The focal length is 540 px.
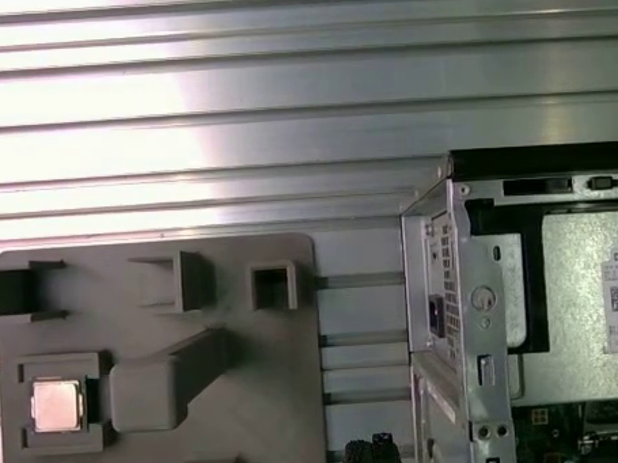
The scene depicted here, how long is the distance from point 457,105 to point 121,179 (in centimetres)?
24.2

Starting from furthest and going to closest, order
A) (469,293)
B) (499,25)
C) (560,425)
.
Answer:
(499,25) → (560,425) → (469,293)

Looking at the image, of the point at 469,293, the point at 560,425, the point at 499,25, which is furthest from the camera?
the point at 499,25

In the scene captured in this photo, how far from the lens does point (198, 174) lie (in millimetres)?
383

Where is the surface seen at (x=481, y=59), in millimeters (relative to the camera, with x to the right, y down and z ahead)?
(122, -122, 377)

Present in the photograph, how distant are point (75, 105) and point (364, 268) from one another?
0.769 feet

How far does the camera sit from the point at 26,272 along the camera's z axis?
370mm

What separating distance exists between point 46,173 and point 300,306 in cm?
20.2

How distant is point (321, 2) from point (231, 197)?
0.153 metres

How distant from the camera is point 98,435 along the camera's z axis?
35.5 centimetres

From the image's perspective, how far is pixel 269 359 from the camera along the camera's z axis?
0.365m

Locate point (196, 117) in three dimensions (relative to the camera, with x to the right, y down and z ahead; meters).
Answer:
(-0.079, -0.080, 0.386)

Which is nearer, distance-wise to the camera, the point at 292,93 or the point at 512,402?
the point at 512,402

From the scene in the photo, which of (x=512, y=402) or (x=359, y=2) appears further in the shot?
(x=359, y=2)

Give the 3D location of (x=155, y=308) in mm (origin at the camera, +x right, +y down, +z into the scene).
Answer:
(-103, 52, 365)

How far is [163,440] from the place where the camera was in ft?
1.194

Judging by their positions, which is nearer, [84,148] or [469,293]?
[469,293]

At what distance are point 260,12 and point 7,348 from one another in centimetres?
29.2

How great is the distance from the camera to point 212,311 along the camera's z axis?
36.9 centimetres

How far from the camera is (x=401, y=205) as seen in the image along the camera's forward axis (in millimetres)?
354

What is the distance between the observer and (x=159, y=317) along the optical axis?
1.213 ft

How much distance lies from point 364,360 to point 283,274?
0.083 m

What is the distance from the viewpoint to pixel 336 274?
0.372m
